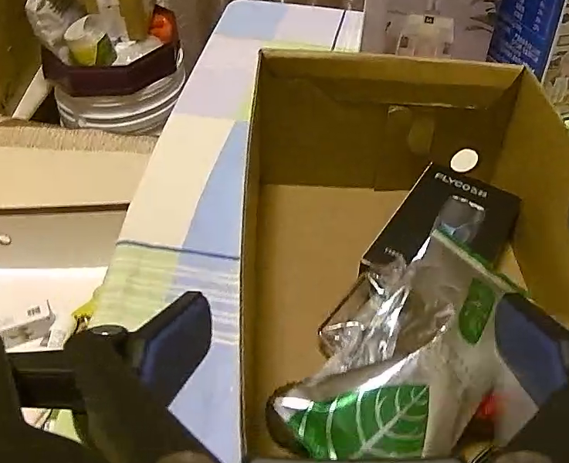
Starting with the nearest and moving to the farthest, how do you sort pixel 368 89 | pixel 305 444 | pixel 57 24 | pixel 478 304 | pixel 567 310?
pixel 305 444 → pixel 478 304 → pixel 567 310 → pixel 368 89 → pixel 57 24

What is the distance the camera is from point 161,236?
452 millimetres

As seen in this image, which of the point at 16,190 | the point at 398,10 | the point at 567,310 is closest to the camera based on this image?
the point at 567,310

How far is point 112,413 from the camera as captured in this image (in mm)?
78

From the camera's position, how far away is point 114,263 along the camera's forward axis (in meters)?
0.431

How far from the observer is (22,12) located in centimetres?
108.7

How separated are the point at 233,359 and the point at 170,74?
0.922 m

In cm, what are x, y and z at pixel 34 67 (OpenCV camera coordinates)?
(-57.4, -34.9, 118.2)

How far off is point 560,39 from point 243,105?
324mm

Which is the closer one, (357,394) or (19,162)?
(357,394)

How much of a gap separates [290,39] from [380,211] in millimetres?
308

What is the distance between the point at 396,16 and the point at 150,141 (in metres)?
0.566

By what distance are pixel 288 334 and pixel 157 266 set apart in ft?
0.373

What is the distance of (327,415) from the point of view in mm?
251

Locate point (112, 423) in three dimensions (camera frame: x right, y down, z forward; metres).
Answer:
(-0.024, 0.027, 0.075)

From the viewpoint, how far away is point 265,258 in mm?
435

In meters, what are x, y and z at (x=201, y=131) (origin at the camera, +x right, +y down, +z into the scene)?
(-0.080, -0.095, 0.546)

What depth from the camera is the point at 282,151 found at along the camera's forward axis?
46.7 cm

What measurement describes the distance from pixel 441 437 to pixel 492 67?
28.1 cm

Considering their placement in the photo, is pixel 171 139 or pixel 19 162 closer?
pixel 171 139

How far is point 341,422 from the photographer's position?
25.0 centimetres

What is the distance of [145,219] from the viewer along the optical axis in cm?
46.4
